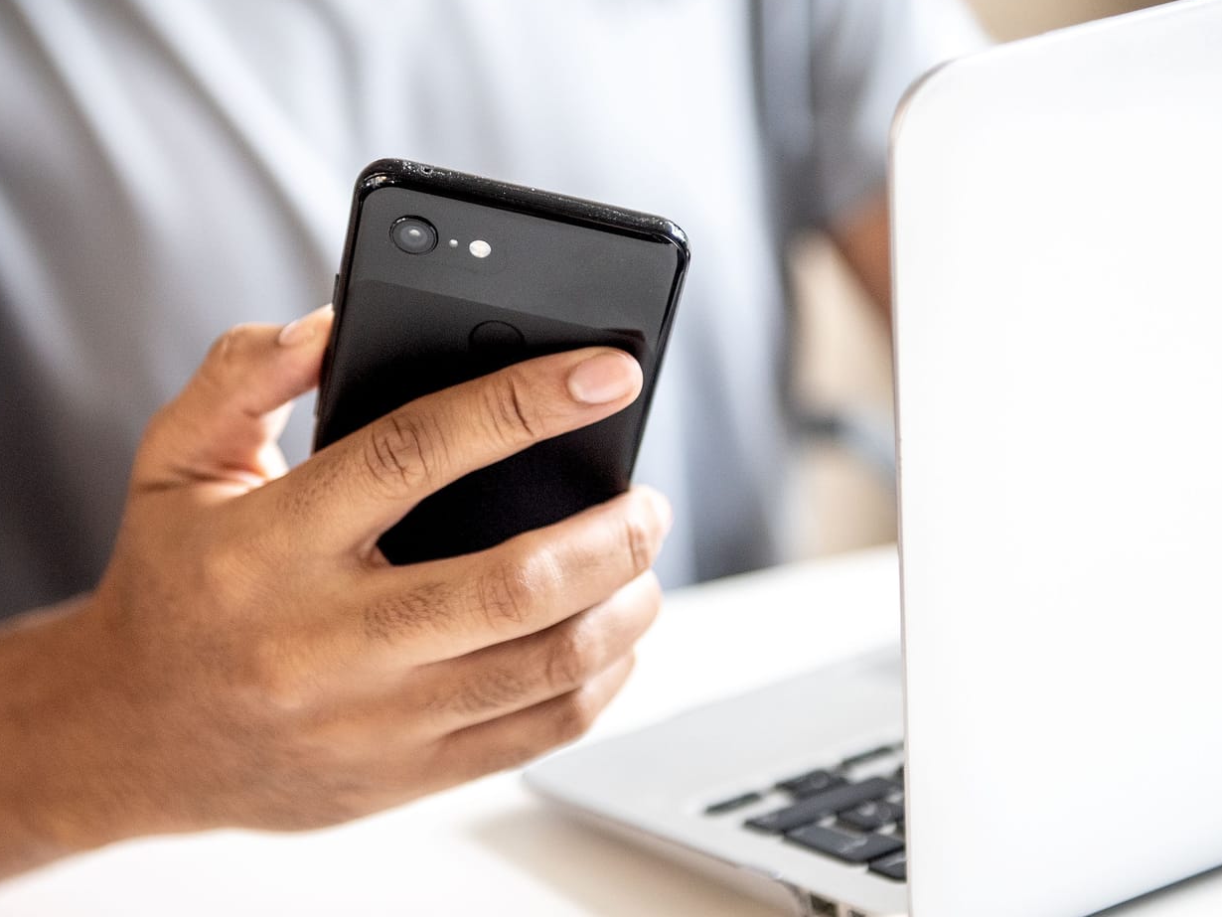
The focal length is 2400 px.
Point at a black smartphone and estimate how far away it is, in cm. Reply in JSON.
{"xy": [492, 316], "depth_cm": 51.4}
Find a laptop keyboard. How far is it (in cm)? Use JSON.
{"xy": [838, 811], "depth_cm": 56.2}
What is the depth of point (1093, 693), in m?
0.48
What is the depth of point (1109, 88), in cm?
45.4
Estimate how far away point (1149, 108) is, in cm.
45.8
